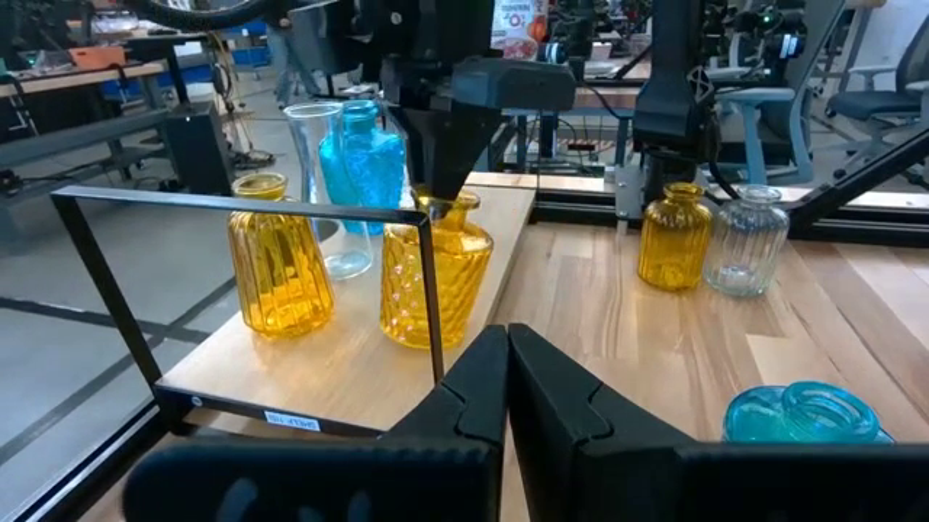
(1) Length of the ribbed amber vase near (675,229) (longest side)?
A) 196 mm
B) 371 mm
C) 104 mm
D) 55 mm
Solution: C
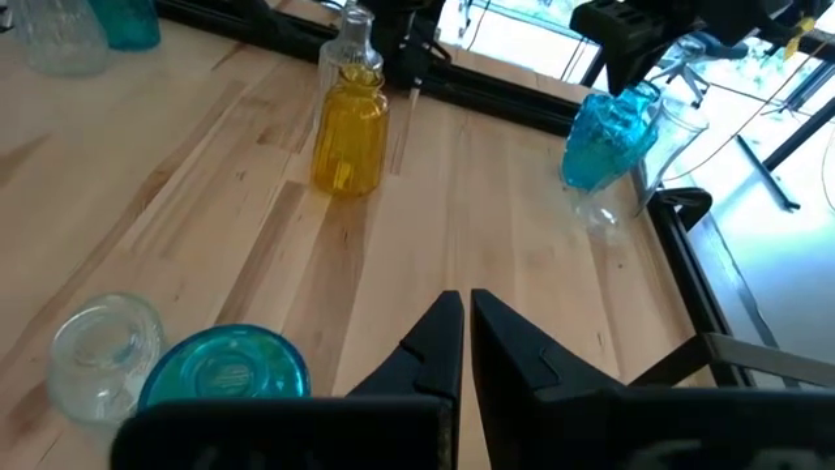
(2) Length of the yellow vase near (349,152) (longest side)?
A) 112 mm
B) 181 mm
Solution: A
